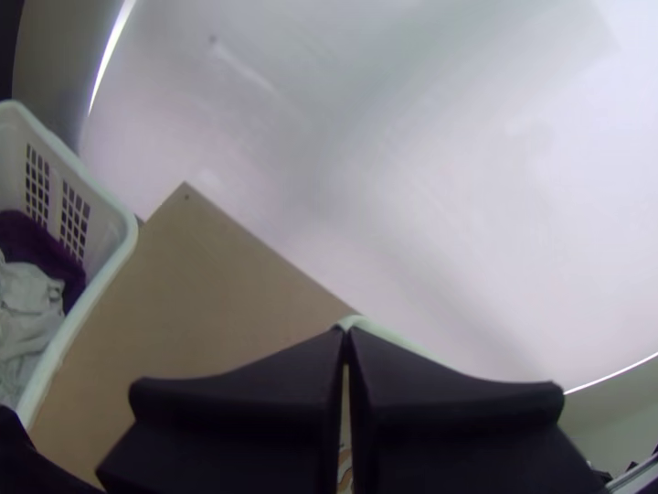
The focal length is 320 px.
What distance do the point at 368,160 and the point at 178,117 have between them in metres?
0.404

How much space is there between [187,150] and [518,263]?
0.762 metres

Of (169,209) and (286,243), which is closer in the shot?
(169,209)

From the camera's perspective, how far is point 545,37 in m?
0.319

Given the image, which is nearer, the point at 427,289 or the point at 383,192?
the point at 383,192

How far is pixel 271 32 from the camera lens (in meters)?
0.429

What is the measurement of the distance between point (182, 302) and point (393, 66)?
47.0 centimetres

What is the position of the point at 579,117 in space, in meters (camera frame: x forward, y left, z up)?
(0.376, -0.422, 0.225)

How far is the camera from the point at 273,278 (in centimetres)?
53.1

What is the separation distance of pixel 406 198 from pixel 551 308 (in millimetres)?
502

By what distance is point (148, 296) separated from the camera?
372 millimetres

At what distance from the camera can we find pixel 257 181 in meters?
0.630

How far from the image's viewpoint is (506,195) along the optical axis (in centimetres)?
51.4

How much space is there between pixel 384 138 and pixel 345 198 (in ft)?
0.477

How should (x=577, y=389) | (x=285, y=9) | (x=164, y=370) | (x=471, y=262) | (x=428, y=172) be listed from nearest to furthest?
(x=164, y=370)
(x=285, y=9)
(x=428, y=172)
(x=471, y=262)
(x=577, y=389)

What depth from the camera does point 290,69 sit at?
0.467 meters

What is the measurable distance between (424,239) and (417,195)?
105 mm

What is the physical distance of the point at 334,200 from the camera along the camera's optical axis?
61.9 cm

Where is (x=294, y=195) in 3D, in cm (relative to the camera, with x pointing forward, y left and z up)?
(63.3, 7.0, 10.5)

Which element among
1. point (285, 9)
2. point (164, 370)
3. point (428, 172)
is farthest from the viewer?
point (428, 172)

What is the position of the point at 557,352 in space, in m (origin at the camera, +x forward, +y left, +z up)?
(0.759, -0.716, -0.331)

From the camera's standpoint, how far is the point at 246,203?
67.4cm

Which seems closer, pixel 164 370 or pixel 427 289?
pixel 164 370
